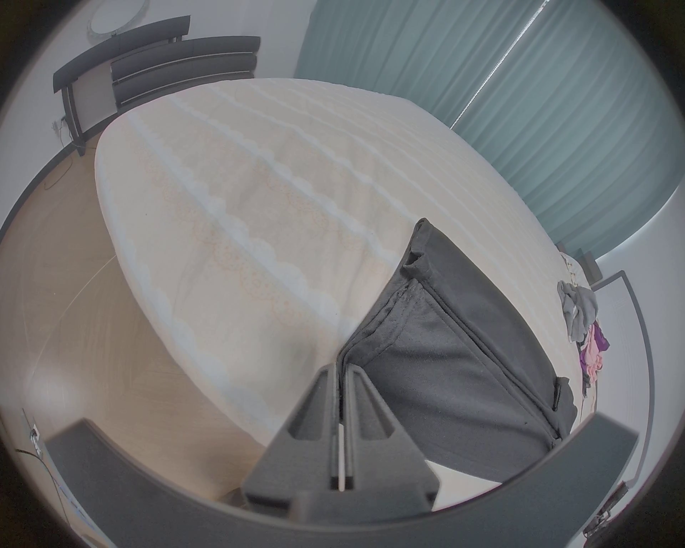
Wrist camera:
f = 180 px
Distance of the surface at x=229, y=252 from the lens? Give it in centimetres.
12cm
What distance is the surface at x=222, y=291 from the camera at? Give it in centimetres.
11cm
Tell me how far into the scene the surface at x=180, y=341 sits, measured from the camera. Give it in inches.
3in
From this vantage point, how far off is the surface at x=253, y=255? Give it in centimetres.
12cm
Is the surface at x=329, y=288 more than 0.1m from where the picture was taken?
yep
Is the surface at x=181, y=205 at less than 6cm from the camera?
nope
